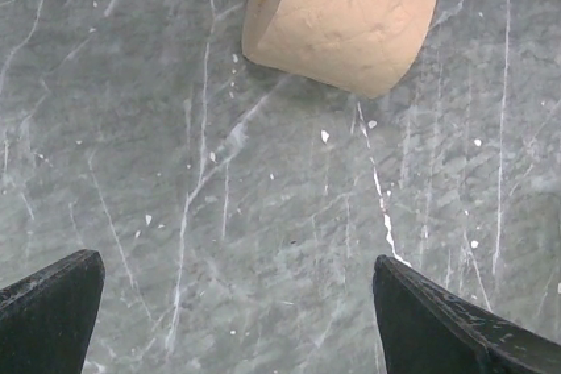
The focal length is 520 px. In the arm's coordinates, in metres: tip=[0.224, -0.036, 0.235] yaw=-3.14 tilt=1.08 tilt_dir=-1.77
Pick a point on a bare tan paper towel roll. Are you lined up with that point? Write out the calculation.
Bare tan paper towel roll: at (341, 3)
Where the gripper would land if lowered vertically: (151, 283)
Error right in the image ≈ 0.102 m
Error up in the image ≈ 0.179 m
Image right, in the arm's axes = (cos(yaw), sin(yaw)) = (cos(-3.14), sin(-3.14)) = (-1.000, -0.002)
Image up, in the arm's axes = (-sin(yaw), cos(yaw)) = (0.002, -1.000)
Move = error right · image right + error up · image up = 0.102 · (-1.000, -0.002) + 0.179 · (0.002, -1.000) = (-0.102, -0.179) m
New position = tip + move = (0.224, -0.036) + (-0.102, -0.179) = (0.122, -0.215) m
Distance to move = √((-0.102)² + (-0.179)²) = 0.206 m
Lined up (within 0.02 m)? 0.206 ≥ 0.02, so no
